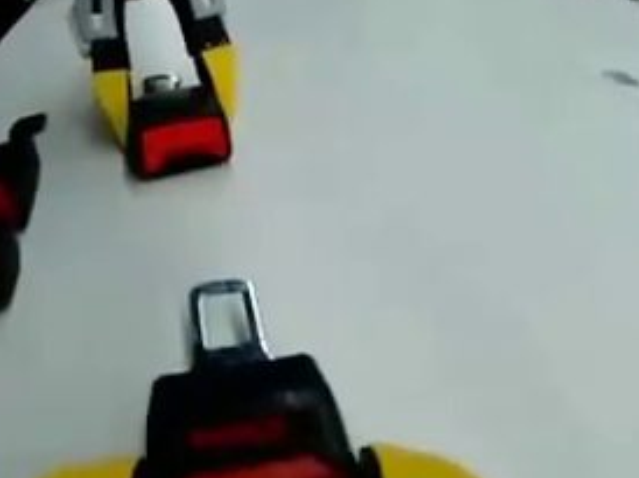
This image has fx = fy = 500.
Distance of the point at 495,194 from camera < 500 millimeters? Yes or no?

Yes.

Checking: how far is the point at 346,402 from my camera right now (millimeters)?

144 millimeters, roughly.

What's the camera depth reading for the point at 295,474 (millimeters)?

Its depth is about 100 millimeters.

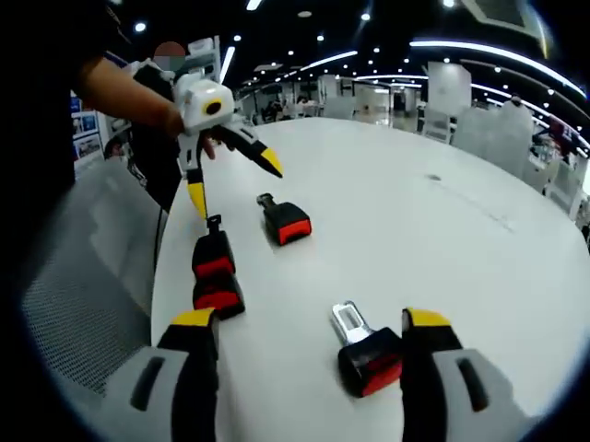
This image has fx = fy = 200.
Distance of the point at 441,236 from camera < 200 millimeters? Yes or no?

No.

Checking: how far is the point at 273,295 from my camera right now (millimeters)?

194 millimeters, roughly.

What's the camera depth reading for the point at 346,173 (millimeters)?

Its depth is about 440 millimeters.

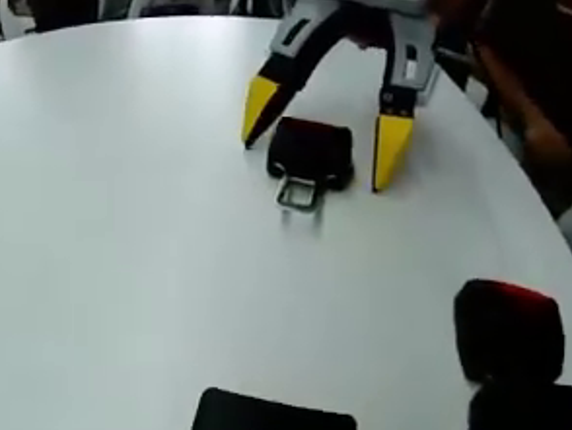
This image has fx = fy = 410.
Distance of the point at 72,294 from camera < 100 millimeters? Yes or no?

No.

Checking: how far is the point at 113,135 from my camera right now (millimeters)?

290 millimeters, roughly.

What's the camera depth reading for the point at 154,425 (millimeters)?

Its depth is about 131 millimeters.

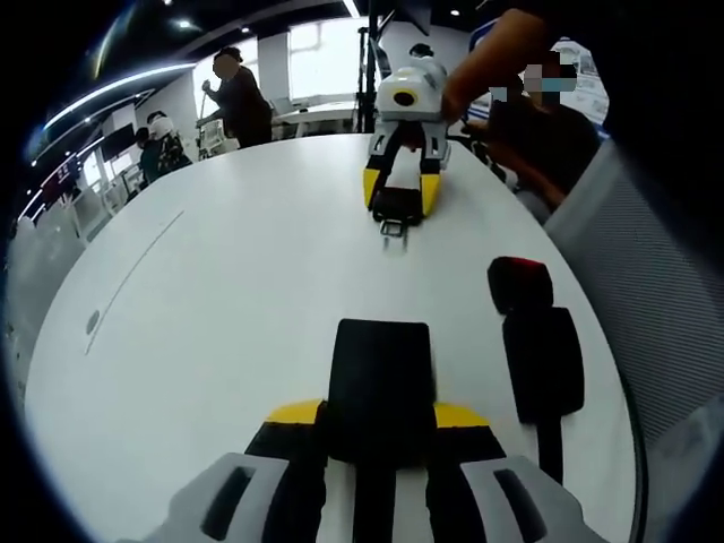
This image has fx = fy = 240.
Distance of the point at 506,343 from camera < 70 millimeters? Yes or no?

No.

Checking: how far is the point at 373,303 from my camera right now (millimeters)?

180 millimeters, roughly.

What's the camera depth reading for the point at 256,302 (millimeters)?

Its depth is about 181 millimeters.

